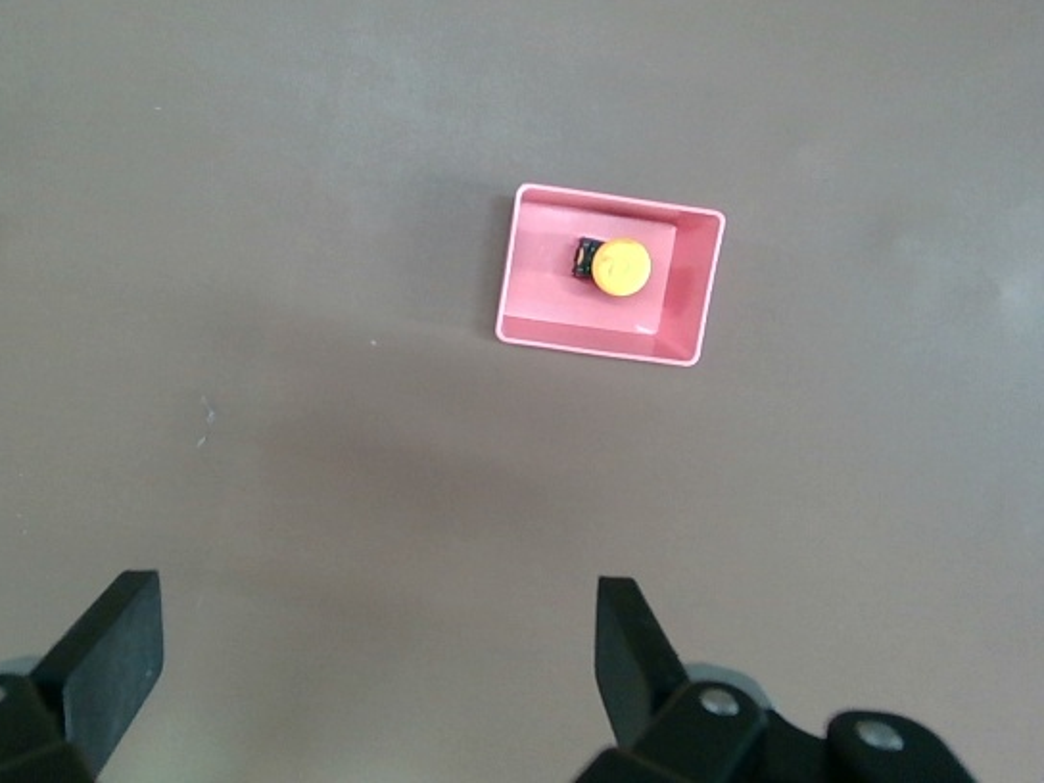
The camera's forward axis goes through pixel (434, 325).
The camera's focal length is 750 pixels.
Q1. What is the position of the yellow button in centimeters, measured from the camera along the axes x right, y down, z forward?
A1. (12.3, -4.1, 49.5)

